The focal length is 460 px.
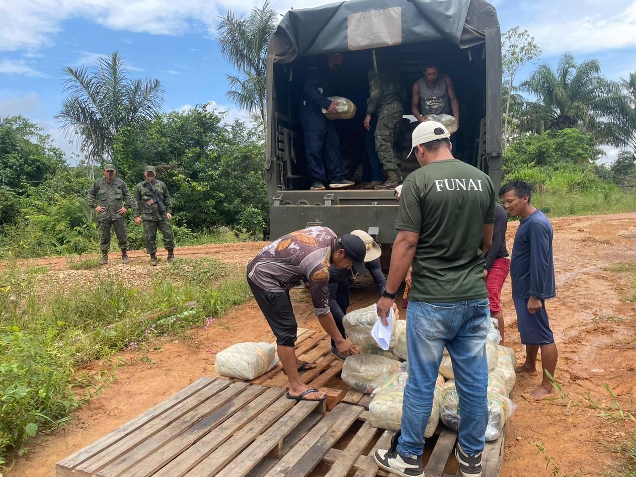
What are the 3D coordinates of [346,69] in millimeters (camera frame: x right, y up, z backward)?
(349, 2096, -5660)

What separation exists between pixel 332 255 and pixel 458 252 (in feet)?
2.79

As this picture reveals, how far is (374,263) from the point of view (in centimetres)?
352

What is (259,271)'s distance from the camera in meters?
2.80

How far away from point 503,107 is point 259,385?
24.1 m

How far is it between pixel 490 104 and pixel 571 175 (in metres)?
16.3

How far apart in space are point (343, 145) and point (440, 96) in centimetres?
143

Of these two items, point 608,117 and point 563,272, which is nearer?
point 563,272

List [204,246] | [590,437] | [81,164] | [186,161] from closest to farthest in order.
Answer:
[590,437], [204,246], [186,161], [81,164]

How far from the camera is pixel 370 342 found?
3107mm

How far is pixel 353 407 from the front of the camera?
2.75m

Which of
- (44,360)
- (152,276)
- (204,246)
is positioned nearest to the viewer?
(44,360)

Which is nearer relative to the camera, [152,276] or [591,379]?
[591,379]

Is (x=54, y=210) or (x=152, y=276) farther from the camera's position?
(x=54, y=210)

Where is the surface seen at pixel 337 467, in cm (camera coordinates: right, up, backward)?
(9, -109, -217)

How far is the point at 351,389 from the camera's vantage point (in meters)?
3.10

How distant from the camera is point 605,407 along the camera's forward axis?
9.50 ft

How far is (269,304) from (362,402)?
86cm

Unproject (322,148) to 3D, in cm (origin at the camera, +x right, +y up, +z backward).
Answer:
(5, 101, -512)

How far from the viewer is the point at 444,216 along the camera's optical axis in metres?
2.03

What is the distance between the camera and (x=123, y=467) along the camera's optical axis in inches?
83.9

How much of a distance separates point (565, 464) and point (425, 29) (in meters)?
3.59

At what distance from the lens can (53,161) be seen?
620 inches
